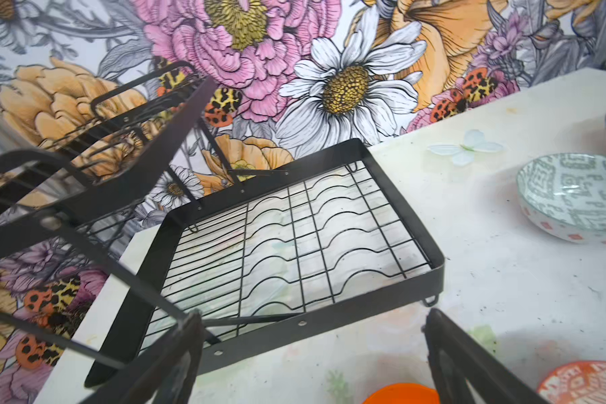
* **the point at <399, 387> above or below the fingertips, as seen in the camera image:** below
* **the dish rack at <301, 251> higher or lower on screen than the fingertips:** higher
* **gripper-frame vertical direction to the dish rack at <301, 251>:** down
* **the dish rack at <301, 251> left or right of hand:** left
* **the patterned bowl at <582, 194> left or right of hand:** right
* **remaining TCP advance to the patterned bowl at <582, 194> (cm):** 19.2
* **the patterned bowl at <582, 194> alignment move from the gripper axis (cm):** right: 33.5, down: 3.9
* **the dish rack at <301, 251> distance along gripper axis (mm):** 211
